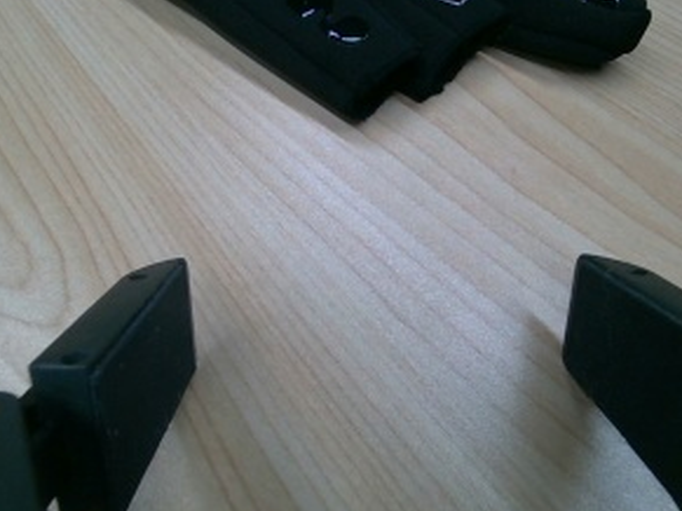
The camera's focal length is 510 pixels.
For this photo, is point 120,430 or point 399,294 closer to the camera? point 120,430
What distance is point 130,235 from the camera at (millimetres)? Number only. 118
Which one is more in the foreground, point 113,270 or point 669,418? point 669,418
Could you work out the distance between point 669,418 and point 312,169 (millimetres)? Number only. 89
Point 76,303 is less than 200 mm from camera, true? Yep
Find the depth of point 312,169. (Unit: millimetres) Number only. 127
